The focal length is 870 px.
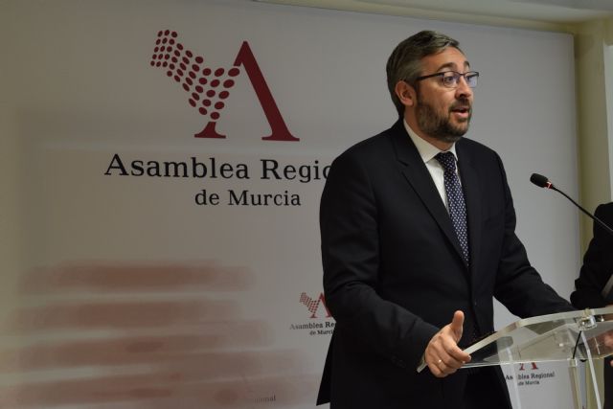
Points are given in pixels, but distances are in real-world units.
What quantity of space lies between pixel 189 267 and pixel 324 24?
1436 mm

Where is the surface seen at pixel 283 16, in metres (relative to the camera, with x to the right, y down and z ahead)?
(-0.11, -0.94, 4.38)

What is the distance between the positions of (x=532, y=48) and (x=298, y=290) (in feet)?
6.62

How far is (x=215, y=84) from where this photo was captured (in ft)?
13.8

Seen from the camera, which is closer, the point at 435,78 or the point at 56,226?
the point at 435,78

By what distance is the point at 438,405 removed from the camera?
8.18 ft

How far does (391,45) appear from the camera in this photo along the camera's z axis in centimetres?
462

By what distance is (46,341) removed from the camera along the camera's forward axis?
12.2 feet

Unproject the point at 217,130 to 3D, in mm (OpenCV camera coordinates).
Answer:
(-422, -351, 4156)

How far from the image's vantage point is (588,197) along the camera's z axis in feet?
16.7

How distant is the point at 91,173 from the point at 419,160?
1767 mm

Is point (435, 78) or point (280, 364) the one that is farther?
point (280, 364)

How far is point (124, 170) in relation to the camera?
3.96m

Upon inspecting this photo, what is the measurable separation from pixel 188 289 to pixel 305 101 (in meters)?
1.13

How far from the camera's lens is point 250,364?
162 inches

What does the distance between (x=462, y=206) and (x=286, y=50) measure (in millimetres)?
1961

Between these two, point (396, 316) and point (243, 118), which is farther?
point (243, 118)

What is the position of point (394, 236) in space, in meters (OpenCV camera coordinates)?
(0.26, 0.09, 2.54)

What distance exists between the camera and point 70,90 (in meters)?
3.88

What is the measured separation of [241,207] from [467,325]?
1820 millimetres

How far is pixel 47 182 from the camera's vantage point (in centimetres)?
379

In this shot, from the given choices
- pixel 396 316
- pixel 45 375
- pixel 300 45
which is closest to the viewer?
pixel 396 316

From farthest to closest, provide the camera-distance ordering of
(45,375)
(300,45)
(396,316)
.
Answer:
(300,45)
(45,375)
(396,316)
